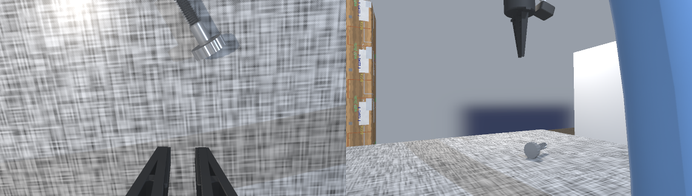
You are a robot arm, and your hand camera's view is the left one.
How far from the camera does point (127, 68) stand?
359 millimetres

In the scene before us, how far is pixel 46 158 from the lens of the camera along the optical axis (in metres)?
0.404

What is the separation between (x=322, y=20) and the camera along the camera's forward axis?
1.073 ft

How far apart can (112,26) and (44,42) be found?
8.5 cm

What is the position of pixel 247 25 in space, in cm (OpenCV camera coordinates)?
(8.6, -8.5, 33.4)

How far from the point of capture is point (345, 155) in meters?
0.376

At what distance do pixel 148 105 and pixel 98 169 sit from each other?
0.118 m

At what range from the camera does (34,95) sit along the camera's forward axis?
14.85 inches

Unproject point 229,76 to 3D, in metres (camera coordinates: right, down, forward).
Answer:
(0.070, -0.027, 0.353)

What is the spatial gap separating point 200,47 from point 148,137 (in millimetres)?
144

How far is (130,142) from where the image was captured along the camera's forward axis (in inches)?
15.32

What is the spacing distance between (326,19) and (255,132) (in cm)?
15.8

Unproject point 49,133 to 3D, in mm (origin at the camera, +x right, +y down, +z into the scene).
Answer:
(-165, 46, 392)

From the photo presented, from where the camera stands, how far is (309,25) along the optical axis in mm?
329

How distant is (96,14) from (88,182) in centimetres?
23.0

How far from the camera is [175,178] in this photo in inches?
15.82

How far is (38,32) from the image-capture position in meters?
0.353
